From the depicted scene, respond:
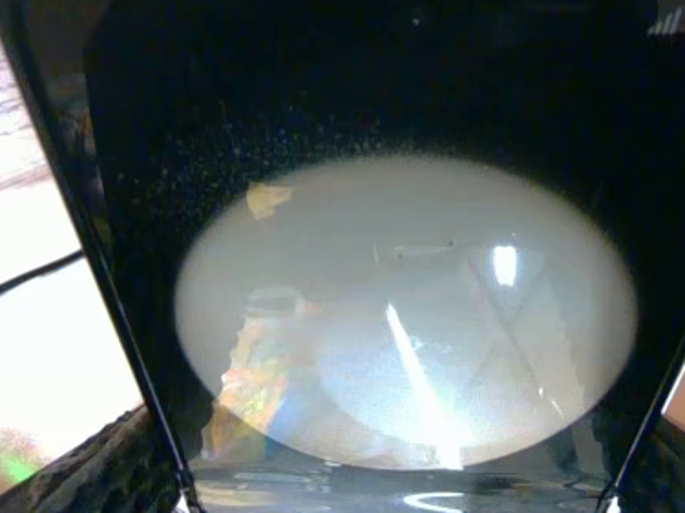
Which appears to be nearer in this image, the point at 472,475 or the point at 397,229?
the point at 397,229

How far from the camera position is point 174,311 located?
75mm

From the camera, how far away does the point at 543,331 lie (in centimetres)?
7.2

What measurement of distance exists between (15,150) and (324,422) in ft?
0.751

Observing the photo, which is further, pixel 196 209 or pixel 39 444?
pixel 39 444

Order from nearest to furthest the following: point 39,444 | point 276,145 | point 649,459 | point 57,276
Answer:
point 276,145, point 649,459, point 57,276, point 39,444

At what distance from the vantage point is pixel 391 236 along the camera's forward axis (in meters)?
0.067

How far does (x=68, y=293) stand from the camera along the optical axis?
343 mm

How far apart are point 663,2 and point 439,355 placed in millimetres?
47

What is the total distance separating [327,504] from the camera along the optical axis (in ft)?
0.322

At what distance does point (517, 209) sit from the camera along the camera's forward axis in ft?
0.208

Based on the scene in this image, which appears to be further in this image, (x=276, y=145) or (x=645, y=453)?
(x=645, y=453)

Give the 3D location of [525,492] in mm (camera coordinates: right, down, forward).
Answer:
(29, 37, 92)

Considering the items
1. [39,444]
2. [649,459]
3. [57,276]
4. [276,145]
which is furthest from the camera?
[39,444]

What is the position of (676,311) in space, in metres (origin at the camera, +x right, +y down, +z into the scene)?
(0.041, 0.007, 0.069)

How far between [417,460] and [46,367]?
0.325m

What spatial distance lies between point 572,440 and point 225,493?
2.15 inches

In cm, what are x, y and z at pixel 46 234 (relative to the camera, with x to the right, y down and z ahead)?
(-14.1, -1.1, 30.2)

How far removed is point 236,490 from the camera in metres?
0.097

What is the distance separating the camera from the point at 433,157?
61 millimetres

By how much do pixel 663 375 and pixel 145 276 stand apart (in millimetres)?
67

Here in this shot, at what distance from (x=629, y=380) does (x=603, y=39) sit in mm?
46

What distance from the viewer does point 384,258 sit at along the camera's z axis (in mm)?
69
